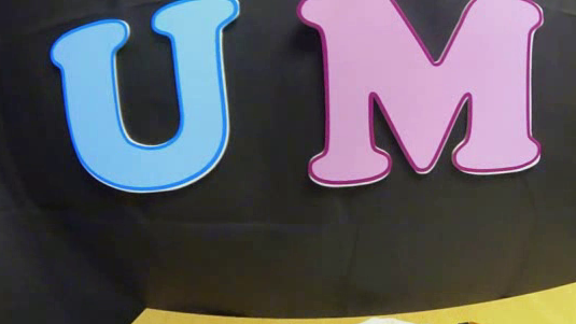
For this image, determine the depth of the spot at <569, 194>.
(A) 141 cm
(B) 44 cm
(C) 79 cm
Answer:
(B)
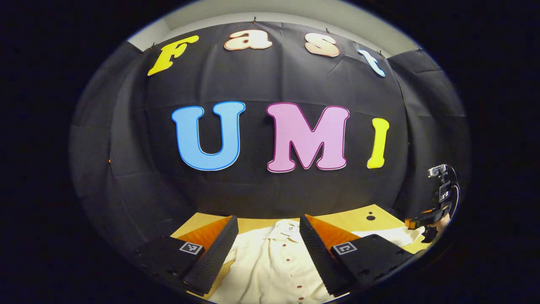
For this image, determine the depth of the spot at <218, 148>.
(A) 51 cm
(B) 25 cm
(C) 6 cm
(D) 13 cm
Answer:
(A)
